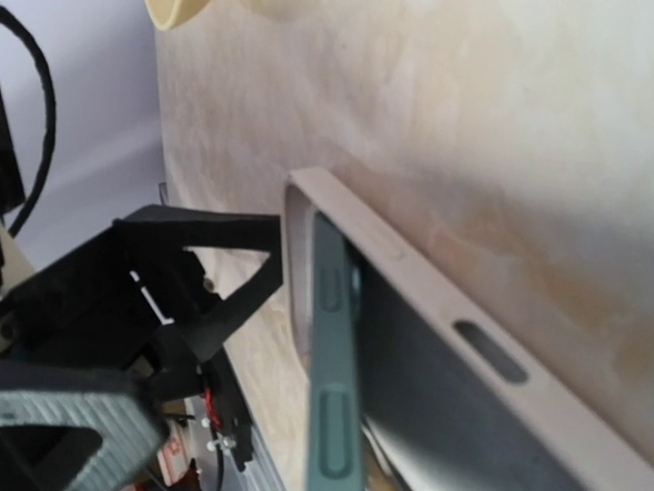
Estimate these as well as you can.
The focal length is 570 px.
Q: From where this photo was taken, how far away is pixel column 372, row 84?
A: The z-distance from the camera to pixel column 372, row 84 is 5.4in.
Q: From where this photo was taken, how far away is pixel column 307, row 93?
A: The z-distance from the camera to pixel column 307, row 93 is 7.0in.
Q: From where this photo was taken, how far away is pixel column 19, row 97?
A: The z-distance from the camera to pixel column 19, row 97 is 19.4in.
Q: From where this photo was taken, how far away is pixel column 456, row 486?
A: The z-distance from the camera to pixel column 456, row 486 is 4.5in.
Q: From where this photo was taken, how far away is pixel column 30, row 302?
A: The z-distance from the camera to pixel column 30, row 302 is 7.2in.
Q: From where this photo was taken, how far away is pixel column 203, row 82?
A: The z-distance from the camera to pixel column 203, row 82 is 12.3in.
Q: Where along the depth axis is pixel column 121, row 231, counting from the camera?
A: Seen from the camera, pixel column 121, row 231 lies at a depth of 8.5in.
